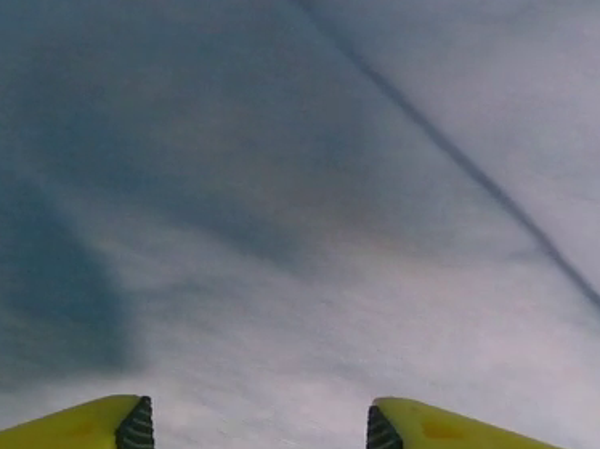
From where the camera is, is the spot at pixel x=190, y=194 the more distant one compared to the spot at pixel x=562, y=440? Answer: no
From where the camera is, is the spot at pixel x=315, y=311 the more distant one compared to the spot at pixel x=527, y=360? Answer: no
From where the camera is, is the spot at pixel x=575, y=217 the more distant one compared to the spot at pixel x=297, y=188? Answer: yes
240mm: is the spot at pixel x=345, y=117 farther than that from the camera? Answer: no
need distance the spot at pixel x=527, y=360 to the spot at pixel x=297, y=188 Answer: 75mm
